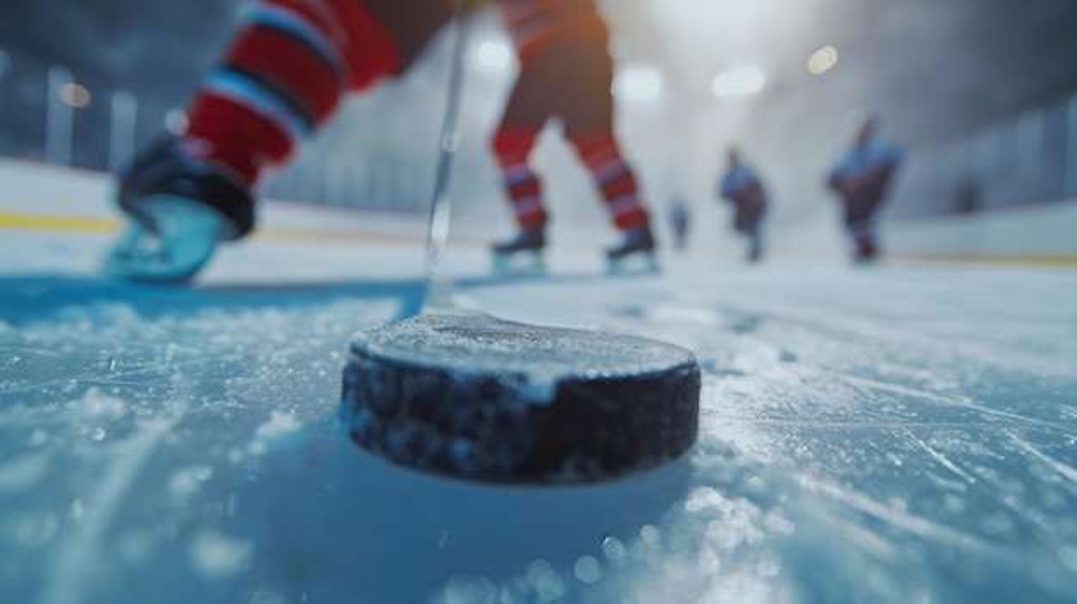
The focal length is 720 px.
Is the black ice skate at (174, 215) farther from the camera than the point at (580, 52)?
No
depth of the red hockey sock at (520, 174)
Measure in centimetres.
279.0 cm
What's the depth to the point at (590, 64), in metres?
2.566 m
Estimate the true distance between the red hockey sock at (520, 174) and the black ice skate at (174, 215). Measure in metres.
1.629 m
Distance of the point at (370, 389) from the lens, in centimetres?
66.7 cm
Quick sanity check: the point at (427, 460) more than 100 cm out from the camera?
No
